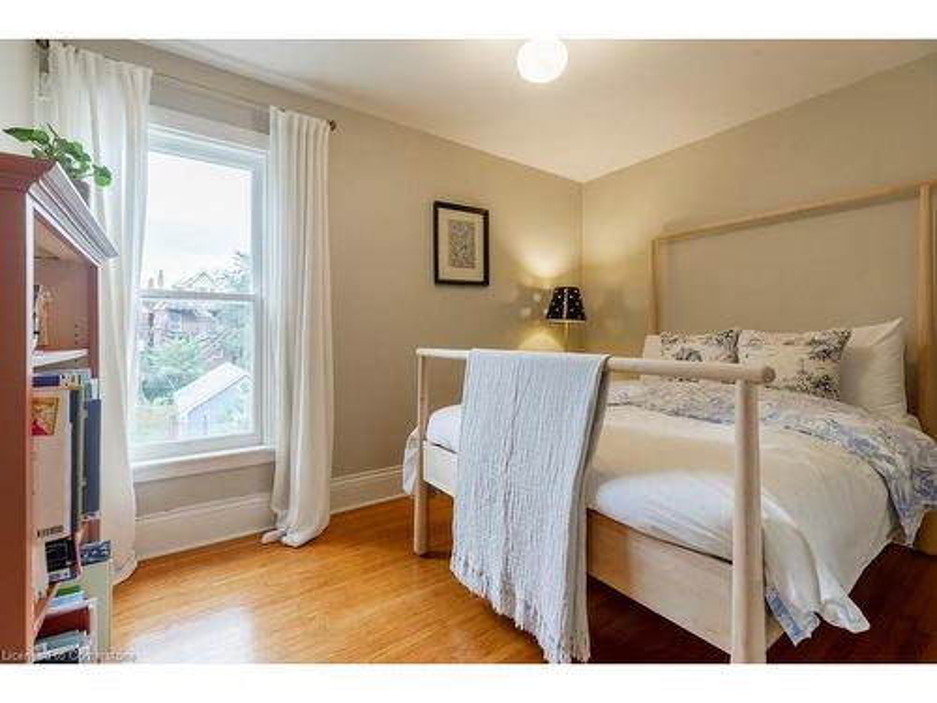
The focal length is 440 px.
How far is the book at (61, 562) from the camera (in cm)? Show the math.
Endpoints: (61, 537), (61, 582)
Real size ≈ 8.6 cm
Apparent size = 582 - 537 = 45 px
Depth = focal length · real size / apparent size = 440 · 8.6 / 45 = 84.1 cm
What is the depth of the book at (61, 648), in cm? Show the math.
Endpoints: (34, 647), (90, 646)
Real size ≈ 12.0 cm
Apparent size = √((90 - 34)² + (647 - 646)²) = 56 px
Depth = focal length · real size / apparent size = 440 · 12.0 / 56 = 94.3 cm
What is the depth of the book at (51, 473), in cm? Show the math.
Endpoints: (51, 387), (51, 539)
Real size ≈ 26.3 cm
Apparent size = 539 - 387 = 152 px
Depth = focal length · real size / apparent size = 440 · 26.3 / 152 = 76.1 cm
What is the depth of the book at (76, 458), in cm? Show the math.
Endpoints: (76, 385), (76, 533)
Real size ≈ 30.0 cm
Apparent size = 533 - 385 = 148 px
Depth = focal length · real size / apparent size = 440 · 30.0 / 148 = 89.2 cm
